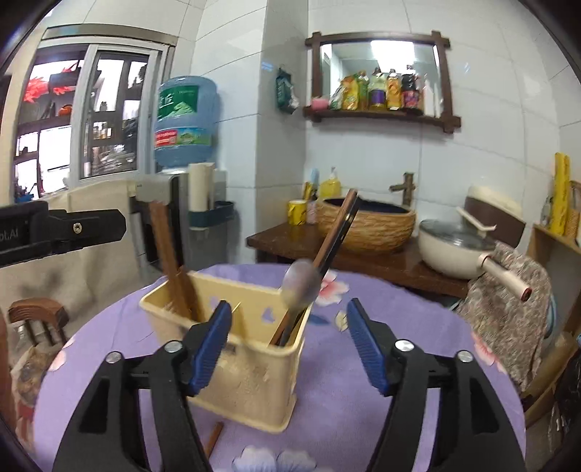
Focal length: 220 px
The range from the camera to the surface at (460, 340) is 28.1 centimetres.
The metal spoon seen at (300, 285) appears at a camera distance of 17.1 centimetres.
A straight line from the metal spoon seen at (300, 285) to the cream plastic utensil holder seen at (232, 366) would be 8.4 centimetres long.
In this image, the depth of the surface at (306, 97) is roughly 99.7 centimetres.
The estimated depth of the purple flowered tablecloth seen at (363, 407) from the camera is 21.2 centimetres.
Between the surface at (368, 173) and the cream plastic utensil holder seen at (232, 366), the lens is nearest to the cream plastic utensil holder seen at (232, 366).
